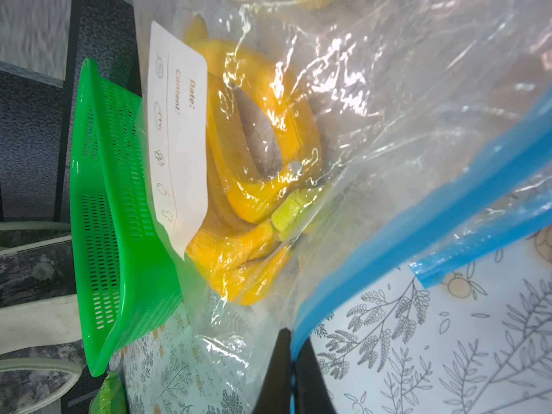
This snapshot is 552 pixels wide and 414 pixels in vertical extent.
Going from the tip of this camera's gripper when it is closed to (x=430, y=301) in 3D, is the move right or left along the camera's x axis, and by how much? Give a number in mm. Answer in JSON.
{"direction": "right", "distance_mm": 82}

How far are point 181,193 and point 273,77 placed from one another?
0.108m

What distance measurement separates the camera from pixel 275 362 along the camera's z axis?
2.90 inches

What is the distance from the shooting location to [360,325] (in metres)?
0.155

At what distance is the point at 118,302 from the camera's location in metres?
0.393

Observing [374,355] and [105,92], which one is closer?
[374,355]

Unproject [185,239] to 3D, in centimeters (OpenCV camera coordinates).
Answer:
(-7.6, 2.6, 20.3)

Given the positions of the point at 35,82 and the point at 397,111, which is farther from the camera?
the point at 35,82

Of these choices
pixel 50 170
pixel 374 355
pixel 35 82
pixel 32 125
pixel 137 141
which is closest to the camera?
pixel 374 355

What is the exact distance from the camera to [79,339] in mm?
421

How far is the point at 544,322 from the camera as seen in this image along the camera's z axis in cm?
9.5

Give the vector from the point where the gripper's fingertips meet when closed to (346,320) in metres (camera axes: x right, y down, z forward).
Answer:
(0.045, 0.024, 0.068)

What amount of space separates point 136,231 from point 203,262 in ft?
0.277

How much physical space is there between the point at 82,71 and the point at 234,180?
365mm

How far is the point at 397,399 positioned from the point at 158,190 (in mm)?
224

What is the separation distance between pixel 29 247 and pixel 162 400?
1.093 ft

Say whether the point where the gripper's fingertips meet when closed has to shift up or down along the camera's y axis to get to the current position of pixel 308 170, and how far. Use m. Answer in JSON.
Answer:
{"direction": "up", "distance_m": 0.073}

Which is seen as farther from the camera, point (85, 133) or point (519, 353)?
point (85, 133)

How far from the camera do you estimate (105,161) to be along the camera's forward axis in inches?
9.99

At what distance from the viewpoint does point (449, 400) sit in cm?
11.9

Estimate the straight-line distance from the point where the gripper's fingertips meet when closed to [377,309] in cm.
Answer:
8.1

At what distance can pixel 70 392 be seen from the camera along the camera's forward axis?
2.077 ft

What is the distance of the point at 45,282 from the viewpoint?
429 mm

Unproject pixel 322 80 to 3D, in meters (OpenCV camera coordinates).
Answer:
(0.027, -0.069, 0.135)

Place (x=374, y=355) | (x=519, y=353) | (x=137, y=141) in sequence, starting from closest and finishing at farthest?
(x=519, y=353)
(x=374, y=355)
(x=137, y=141)

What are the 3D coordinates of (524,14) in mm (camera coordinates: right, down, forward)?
(99, -71, 87)

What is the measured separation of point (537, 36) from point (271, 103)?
0.120 meters
